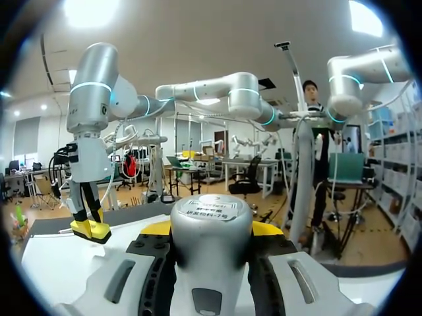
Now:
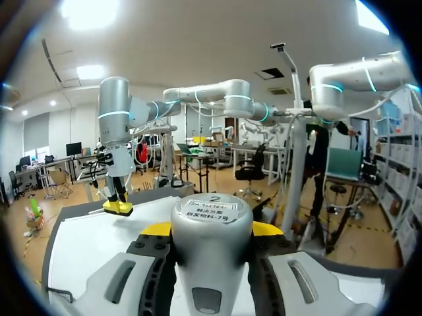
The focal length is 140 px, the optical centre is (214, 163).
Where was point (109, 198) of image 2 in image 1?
[74, 215]
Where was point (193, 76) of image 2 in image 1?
hidden
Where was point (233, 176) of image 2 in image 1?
[225, 191]
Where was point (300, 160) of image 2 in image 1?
[307, 166]
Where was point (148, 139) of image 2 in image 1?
[136, 152]
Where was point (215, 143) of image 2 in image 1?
[206, 157]
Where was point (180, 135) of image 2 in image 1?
[169, 149]
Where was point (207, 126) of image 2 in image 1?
[197, 140]
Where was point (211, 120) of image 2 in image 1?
[200, 134]
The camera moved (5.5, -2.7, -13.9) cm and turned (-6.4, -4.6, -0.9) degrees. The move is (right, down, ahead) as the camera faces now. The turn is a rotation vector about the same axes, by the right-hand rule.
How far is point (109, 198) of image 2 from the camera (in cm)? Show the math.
Match in image 1: (74, 215)
Lens distortion: too large to triangulate
Depth by eye ~ 31.4 cm
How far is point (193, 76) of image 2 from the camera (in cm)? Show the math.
Match in image 1: hidden, so can't triangulate
Depth by eye ~ 300.7 cm
